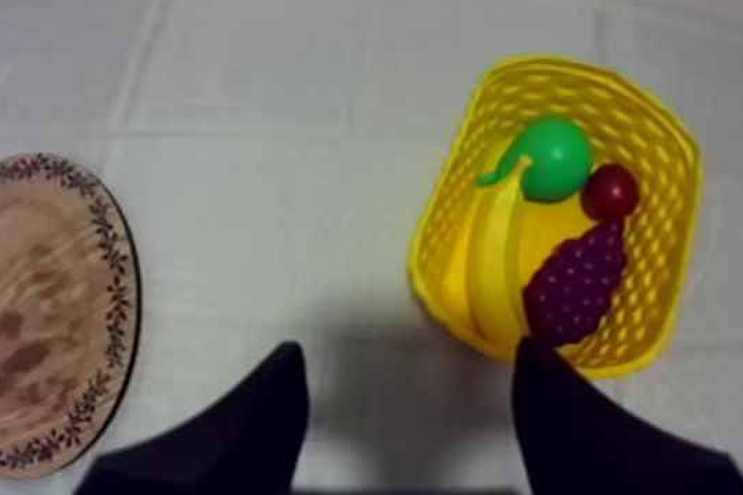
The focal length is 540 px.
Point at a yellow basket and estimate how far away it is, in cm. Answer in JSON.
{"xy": [535, 86], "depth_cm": 39.0}
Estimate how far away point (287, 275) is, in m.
0.41
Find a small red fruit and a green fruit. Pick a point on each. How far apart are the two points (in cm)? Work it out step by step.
Small red fruit: pixel (609, 198), depth ≈ 41.0 cm
Green fruit: pixel (551, 140), depth ≈ 39.6 cm
Difference in the image plane ≈ 6.6 cm
Depth difference = 41.0 − 39.6 = 1.4 cm
Distance = √(difference in the image plane² + depth difference²) = √(6.6² + 1.4²) = 6.7 cm
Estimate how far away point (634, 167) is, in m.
0.42
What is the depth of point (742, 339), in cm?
42.3
